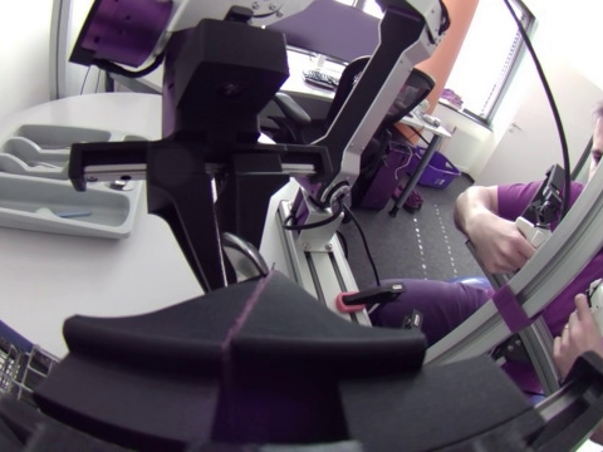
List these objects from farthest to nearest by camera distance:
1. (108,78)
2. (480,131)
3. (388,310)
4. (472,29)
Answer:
(480,131) → (472,29) → (108,78) → (388,310)

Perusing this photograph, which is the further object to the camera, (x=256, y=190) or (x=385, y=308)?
(x=385, y=308)

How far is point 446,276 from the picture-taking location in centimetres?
171.2

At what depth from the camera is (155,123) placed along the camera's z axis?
63.2 cm

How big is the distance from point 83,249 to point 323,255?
370 millimetres

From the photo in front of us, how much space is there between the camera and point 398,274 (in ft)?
5.20

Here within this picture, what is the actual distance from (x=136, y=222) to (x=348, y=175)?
0.34 metres

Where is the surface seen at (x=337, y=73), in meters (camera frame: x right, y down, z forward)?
(0.275, -1.084, 1.821)

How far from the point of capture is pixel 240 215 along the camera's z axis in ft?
0.47

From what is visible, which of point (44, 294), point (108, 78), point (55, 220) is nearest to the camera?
point (44, 294)

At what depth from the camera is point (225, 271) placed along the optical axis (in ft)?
0.45

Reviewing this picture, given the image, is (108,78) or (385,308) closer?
(385,308)

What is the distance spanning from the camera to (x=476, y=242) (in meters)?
0.46

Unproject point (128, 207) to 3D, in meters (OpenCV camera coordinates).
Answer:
(-0.271, -0.025, 0.388)

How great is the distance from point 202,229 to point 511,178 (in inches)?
139.89

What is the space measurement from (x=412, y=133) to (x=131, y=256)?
1.87 m

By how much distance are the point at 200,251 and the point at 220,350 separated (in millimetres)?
98

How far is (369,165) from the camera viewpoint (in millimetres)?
1278

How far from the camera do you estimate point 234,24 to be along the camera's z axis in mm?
98

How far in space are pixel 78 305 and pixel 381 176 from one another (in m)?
1.67

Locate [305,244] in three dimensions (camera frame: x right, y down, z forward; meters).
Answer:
(0.007, 0.028, 0.430)

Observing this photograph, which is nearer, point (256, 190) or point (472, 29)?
point (256, 190)

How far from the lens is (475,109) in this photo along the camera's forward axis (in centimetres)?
291.8
